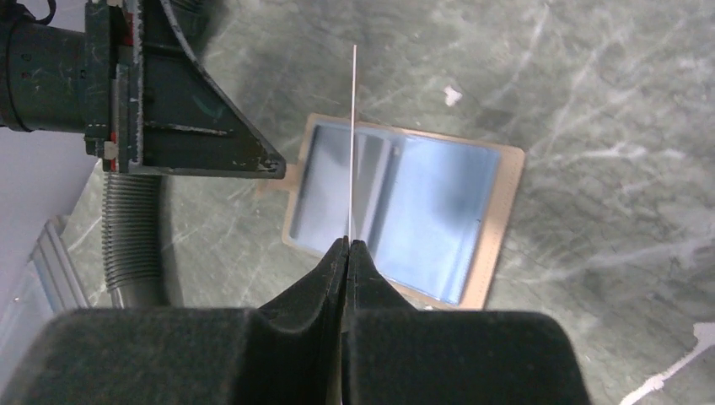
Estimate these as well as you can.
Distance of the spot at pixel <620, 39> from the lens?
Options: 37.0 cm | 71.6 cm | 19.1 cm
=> 19.1 cm
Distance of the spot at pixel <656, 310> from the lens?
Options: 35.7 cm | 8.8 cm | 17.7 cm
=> 17.7 cm
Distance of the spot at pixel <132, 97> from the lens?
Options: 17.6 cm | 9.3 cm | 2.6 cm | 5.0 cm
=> 17.6 cm
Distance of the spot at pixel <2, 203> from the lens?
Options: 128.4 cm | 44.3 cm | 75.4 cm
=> 44.3 cm
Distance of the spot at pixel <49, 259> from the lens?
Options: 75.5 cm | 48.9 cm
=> 48.9 cm
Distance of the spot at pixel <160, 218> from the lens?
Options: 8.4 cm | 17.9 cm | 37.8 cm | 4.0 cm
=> 37.8 cm
